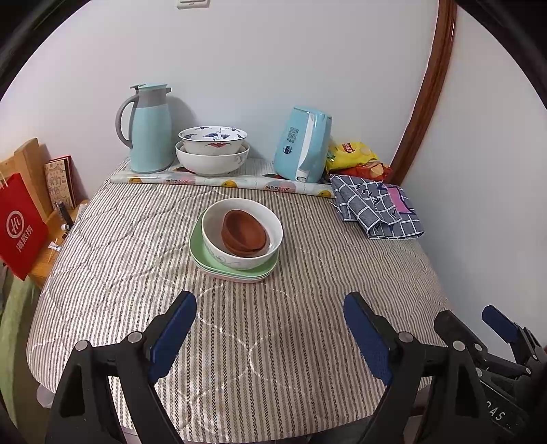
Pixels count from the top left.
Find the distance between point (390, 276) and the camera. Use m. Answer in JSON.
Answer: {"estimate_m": 0.396}
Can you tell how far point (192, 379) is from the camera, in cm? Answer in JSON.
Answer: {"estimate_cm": 20.8}
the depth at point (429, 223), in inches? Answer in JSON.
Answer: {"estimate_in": 22.6}
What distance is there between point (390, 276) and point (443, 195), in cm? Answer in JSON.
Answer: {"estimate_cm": 39.8}
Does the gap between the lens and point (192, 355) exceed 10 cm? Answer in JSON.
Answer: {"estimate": true}
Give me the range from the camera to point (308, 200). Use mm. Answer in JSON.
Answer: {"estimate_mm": 524}
